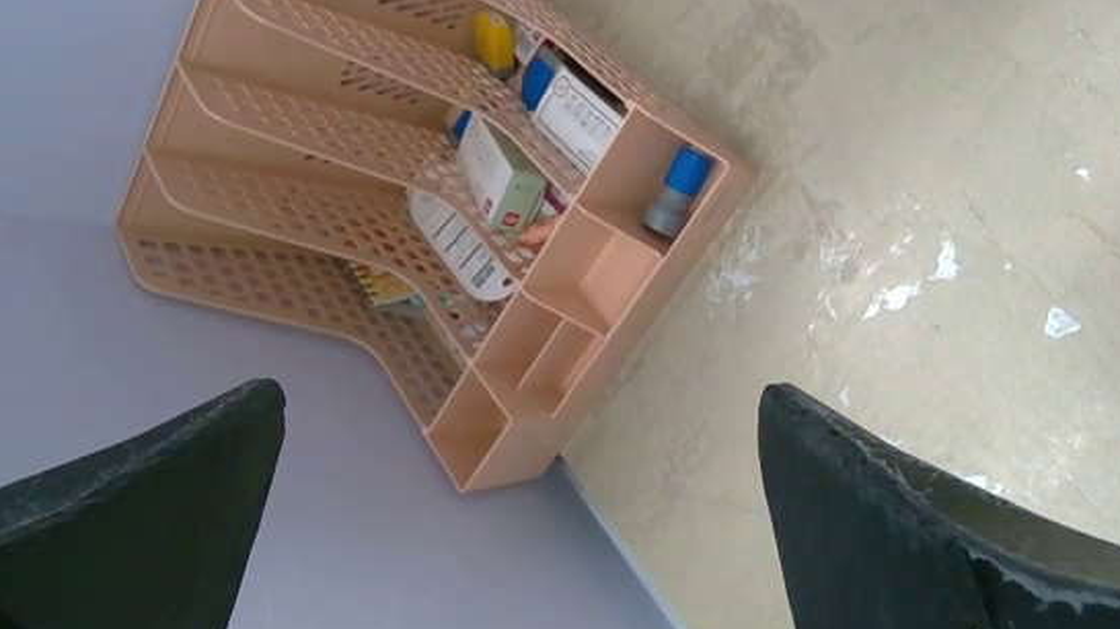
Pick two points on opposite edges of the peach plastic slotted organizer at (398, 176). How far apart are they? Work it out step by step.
Real span ≈ 41.8 cm
Opposite edges: (186, 40), (642, 333)
Span in pixels = sqrt((642 - 186)^2 + (333 - 40)^2) = 542 px
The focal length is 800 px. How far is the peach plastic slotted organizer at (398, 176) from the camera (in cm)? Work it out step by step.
Distance = focal length * real span / span in pixels = 800 * 41.8 / 542 = 61.7 cm
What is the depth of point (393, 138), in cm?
72.0
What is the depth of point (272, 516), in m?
0.538
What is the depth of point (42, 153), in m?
0.608
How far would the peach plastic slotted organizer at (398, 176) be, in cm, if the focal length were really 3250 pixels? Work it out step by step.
Distance = focal length * real span / span in pixels = 3250 * 41.8 / 542 = 250.6 cm
